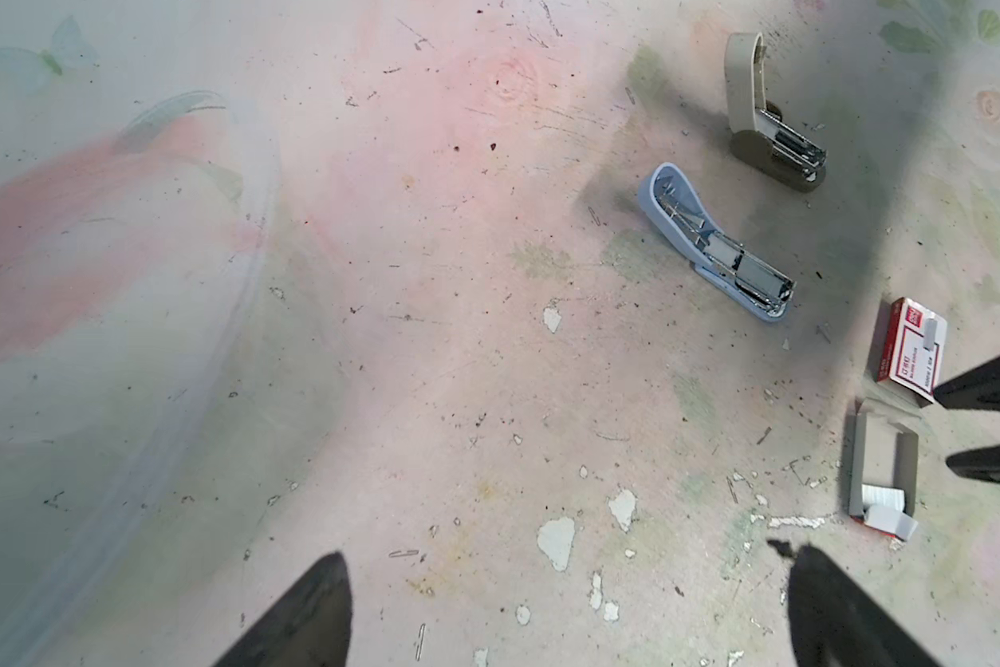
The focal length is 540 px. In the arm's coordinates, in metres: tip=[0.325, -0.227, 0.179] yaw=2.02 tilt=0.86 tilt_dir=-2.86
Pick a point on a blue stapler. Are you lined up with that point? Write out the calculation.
Blue stapler: pixel (715, 246)
Going straight down, the gripper lands at: (491, 525)
Offset right in the image ≈ 0.118 m
Offset up in the image ≈ 0.131 m
Image right, in the arm's axes = (cos(yaw), sin(yaw)) = (cos(2.02), sin(2.02)) = (-0.434, 0.901)
Image up, in the arm's axes = (-sin(yaw), cos(yaw)) = (-0.901, -0.434)
Move = offset right × image right + offset up × image up = 0.118 × (-0.434, 0.901) + 0.131 × (-0.901, -0.434) = (-0.169, 0.049) m
Goal = tip + move = (0.325, -0.227) + (-0.169, 0.049) = (0.156, -0.178) m
Length of the move = √((-0.169)² + 0.049²) = 0.176 m
Lined up (within 0.02 m)? 0.176 ≥ 0.02, so no
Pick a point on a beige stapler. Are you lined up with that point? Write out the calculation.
Beige stapler: pixel (766, 122)
Going straight down, the gripper lands at: (491, 525)
Offset right in the image ≈ 0.155 m
Offset up in the image ≈ 0.207 m
Image right, in the arm's axes = (cos(yaw), sin(yaw)) = (cos(2.02), sin(2.02)) = (-0.434, 0.901)
Image up, in the arm's axes = (-sin(yaw), cos(yaw)) = (-0.901, -0.434)
Move = offset right × image right + offset up × image up = 0.155 × (-0.434, 0.901) + 0.207 × (-0.901, -0.434) = (-0.254, 0.050) m
Goal = tip + move = (0.325, -0.227) + (-0.254, 0.050) = (0.071, -0.177) m
Length of the move = √((-0.254)² + 0.050²) = 0.259 m
Lined up (within 0.02 m)? 0.259 ≥ 0.02, so no
